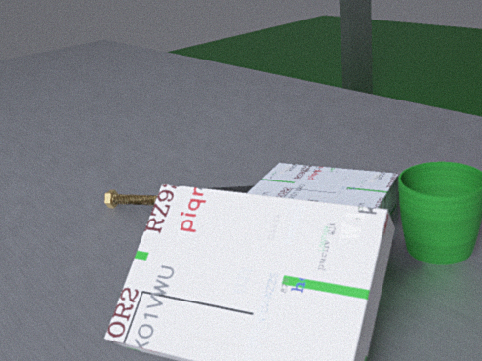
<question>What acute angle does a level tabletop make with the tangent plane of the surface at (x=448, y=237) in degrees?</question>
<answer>83</answer>
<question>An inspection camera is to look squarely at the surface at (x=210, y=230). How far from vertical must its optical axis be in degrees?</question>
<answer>38</answer>
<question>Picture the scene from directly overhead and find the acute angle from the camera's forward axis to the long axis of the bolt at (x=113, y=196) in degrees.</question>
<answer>69</answer>
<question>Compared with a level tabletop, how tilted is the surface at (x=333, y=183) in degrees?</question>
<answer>0</answer>
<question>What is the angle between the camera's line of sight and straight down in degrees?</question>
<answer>67</answer>
